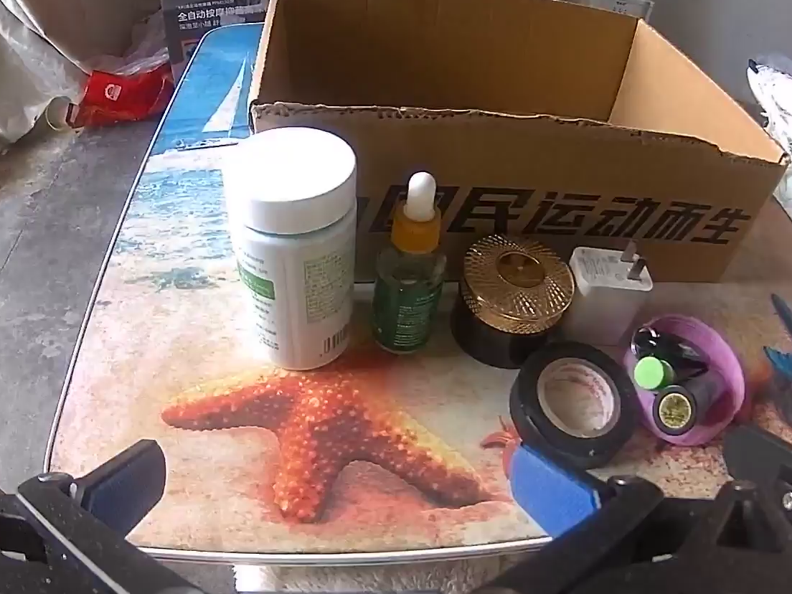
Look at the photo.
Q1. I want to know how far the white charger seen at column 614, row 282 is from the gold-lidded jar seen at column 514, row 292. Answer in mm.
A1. 56 millimeters

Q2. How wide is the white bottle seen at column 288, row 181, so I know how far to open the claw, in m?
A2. 0.048 meters

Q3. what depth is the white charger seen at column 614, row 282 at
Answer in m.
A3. 0.242 meters

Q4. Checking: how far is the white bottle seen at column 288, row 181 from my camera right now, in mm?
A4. 190 millimeters

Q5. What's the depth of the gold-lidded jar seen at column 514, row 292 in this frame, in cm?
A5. 24.0 centimeters

